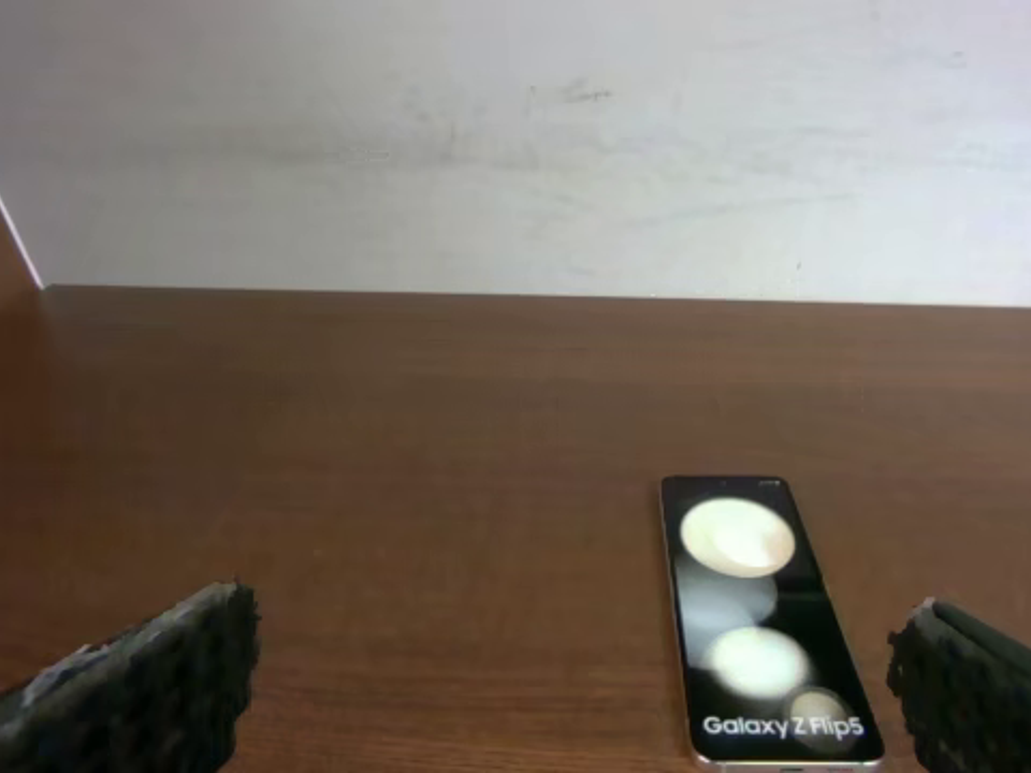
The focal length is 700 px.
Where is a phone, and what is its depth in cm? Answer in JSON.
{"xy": [776, 705], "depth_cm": 26.4}
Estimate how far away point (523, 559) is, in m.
0.340
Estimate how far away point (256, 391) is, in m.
0.478
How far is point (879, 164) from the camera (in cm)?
54.9
